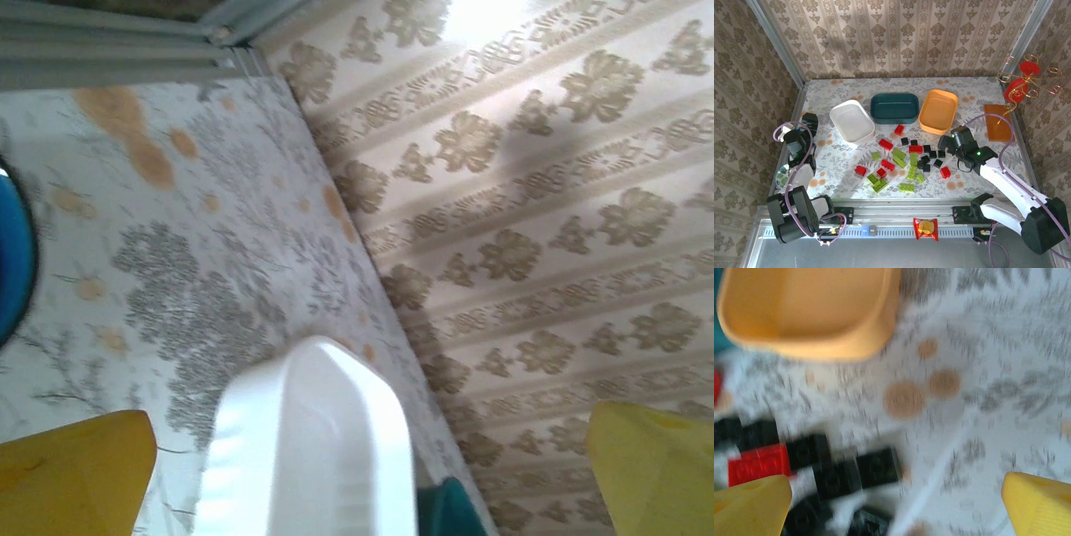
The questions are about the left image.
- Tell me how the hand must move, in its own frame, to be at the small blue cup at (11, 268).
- 9.7 centimetres left, 2.1 centimetres up and 3.6 centimetres forward to reach the small blue cup at (11, 268).
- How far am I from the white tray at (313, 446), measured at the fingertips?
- 26.5 centimetres from the fingertips.
